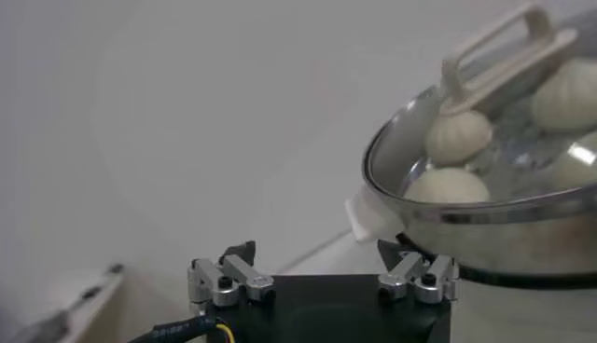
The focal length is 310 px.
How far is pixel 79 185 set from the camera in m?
0.574

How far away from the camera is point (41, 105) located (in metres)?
0.525

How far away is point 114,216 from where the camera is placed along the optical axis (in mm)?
601

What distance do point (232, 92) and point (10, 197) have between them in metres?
0.467

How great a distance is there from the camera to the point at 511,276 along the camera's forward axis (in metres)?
0.201

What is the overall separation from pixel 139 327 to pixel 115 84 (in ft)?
1.742

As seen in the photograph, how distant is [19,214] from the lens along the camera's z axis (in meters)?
0.584

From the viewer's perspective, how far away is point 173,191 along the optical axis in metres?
0.593

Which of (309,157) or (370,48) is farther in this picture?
(309,157)

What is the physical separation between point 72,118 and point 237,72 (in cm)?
30.4

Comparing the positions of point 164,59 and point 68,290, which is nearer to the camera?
point 164,59

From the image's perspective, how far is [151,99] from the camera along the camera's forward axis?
0.534 metres

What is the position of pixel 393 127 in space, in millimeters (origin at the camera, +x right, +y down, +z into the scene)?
(114, -59, 381)

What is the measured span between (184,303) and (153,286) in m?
0.077

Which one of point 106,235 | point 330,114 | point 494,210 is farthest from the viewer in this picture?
point 106,235

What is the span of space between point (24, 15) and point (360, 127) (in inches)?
22.78

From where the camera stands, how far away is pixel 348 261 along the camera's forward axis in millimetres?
571

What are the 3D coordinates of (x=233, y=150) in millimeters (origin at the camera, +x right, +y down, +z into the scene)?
(-127, -45, 576)

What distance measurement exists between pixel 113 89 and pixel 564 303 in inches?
25.08

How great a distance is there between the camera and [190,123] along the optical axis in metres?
0.553

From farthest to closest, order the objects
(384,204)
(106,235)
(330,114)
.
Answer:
(106,235) → (330,114) → (384,204)

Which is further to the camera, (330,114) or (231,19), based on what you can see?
(330,114)

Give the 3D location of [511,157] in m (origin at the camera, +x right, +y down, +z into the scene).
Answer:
(0.210, -0.016, 0.303)
